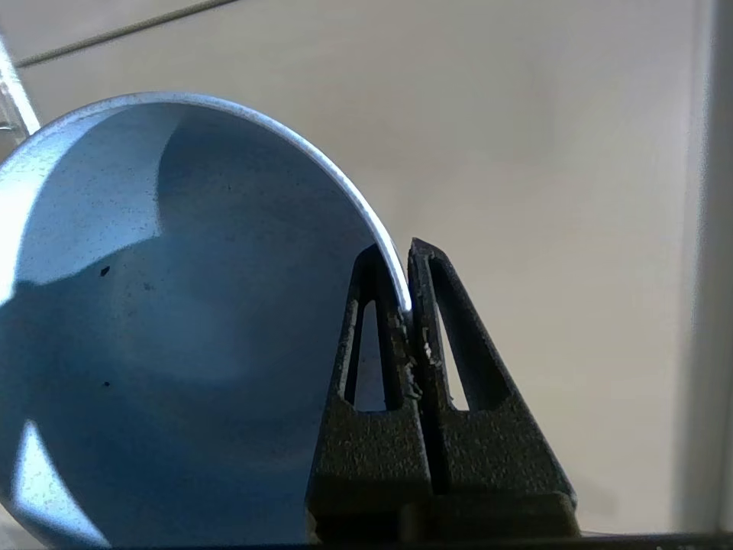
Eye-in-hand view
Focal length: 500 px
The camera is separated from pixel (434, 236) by 21.5 centimeters.
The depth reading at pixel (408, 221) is 21.6 centimeters.
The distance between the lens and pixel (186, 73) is 21.2 centimeters.
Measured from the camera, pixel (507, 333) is 22.8 centimeters away.
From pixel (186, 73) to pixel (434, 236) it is 12.7 centimeters.
